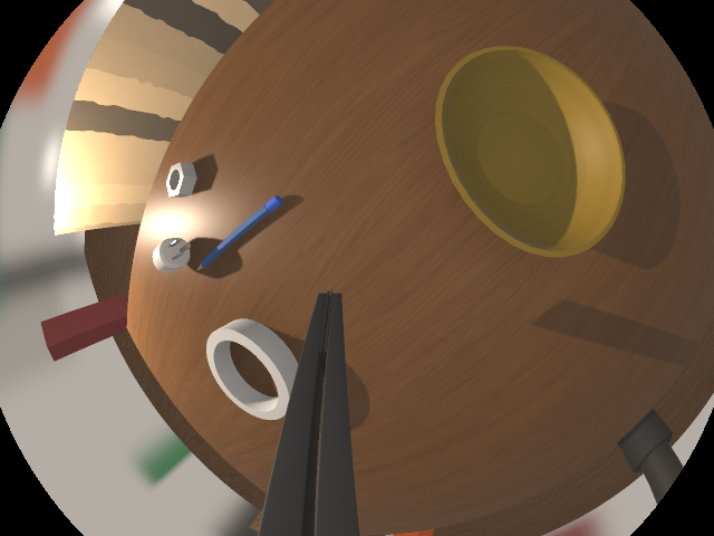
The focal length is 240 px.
the bowl located at [531, 150] further from lens than the pencil located at [242, 230]
Answer in JSON.

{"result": false}

Estimate depth: the plug located at [167, 255]. Use cm. Answer in JSON.

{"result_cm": 17.4}

What's the depth to the nut located at [185, 180] in cm? Answer in JSON.

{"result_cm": 17.3}

Estimate how far from the lens point [143, 252] is. Use cm. Answer in JSON.

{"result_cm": 24.1}

